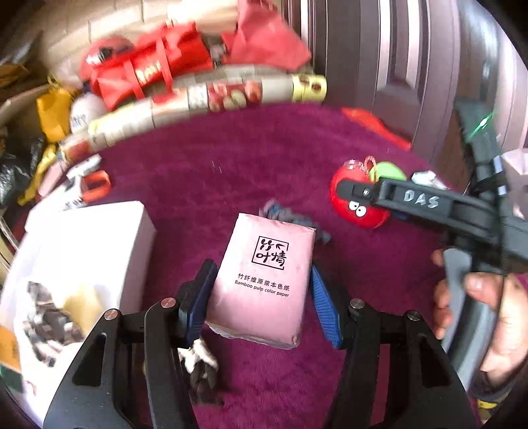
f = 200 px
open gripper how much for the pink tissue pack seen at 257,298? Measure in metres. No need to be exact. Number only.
0.05
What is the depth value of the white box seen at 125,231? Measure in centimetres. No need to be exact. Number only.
16
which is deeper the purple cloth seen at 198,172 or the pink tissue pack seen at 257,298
purple cloth
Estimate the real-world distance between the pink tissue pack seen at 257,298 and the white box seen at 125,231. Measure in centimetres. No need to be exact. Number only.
14
